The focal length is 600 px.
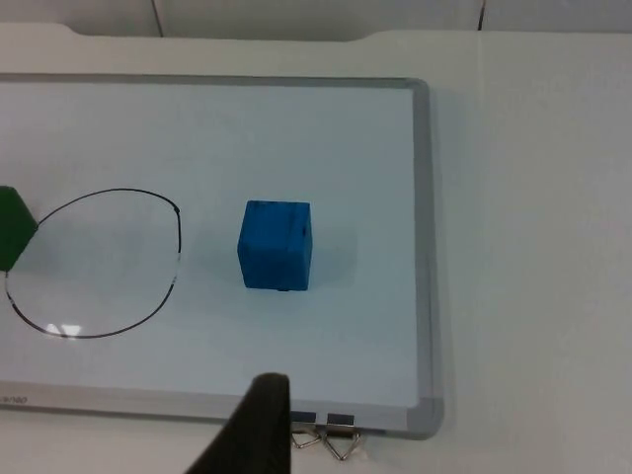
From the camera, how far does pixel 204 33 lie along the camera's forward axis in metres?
0.764

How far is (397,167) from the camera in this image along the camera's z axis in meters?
0.554

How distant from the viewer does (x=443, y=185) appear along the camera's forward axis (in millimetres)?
544

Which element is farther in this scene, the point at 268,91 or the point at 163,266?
the point at 268,91

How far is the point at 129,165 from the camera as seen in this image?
574 millimetres

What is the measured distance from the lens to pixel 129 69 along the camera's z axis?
687 millimetres

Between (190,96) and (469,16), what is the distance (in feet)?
1.098

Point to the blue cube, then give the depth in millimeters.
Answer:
[276, 246], 432 millimeters

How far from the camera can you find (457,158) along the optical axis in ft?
1.860

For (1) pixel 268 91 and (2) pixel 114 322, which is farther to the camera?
(1) pixel 268 91

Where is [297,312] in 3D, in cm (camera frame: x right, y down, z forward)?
(-1.3, 4.4, 45.6)

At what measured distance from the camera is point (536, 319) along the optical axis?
1.474 feet

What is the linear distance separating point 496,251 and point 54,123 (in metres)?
0.452

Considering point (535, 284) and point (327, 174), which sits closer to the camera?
point (535, 284)

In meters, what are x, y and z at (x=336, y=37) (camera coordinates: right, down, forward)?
(0.027, -0.269, 0.747)

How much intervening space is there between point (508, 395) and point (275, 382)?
0.337 meters

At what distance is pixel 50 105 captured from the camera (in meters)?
0.643

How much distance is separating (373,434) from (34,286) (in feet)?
0.958
